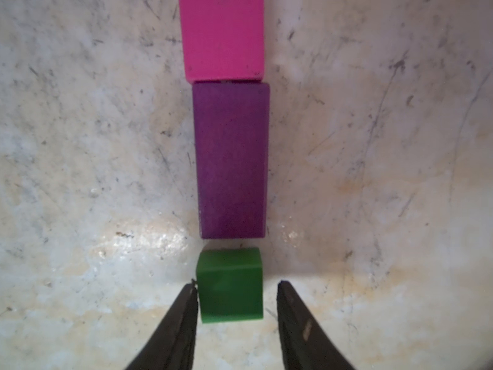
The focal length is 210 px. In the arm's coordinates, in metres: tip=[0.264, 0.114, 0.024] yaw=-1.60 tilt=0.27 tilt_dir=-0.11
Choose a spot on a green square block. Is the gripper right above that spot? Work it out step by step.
Green square block: pixel (230, 278)
Where the gripper would land: (235, 301)
Offset right in the image ≈ -0.002 m
Offset up in the image ≈ 0.011 m
Image right, in the arm's axes = (cos(yaw), sin(yaw)) = (cos(-1.60), sin(-1.60)) = (-0.029, -1.000)
Image up, in the arm's axes = (-sin(yaw), cos(yaw)) = (1.000, -0.029)
Move = offset right · image right + offset up · image up = -0.002 · (-0.029, -1.000) + 0.011 · (1.000, -0.029) = (0.011, 0.002) m
Target = tip + move = (0.264, 0.114) + (0.011, 0.002) = (0.275, 0.116) m
Distance to move = √(0.011² + 0.002²) = 0.011 m
Lined up (within 0.02 m)? 0.011 < 0.02, so yes
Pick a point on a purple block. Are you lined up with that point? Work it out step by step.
Purple block: pixel (231, 107)
Where the gripper would land: (235, 301)
Offset right in the image ≈ -0.001 m
Offset up in the image ≈ 0.079 m
Image right, in the arm's axes = (cos(yaw), sin(yaw)) = (cos(-1.60), sin(-1.60)) = (-0.029, -1.000)
Image up, in the arm's axes = (-sin(yaw), cos(yaw)) = (1.000, -0.029)
Move = offset right · image right + offset up · image up = -0.001 · (-0.029, -1.000) + 0.079 · (1.000, -0.029) = (0.079, -0.001) m
Target = tip + move = (0.264, 0.114) + (0.079, -0.001) = (0.343, 0.113) m
Distance to move = √(0.079² + (-0.001)²) = 0.079 m
Lined up (within 0.02 m)? 0.079 ≥ 0.02, so no
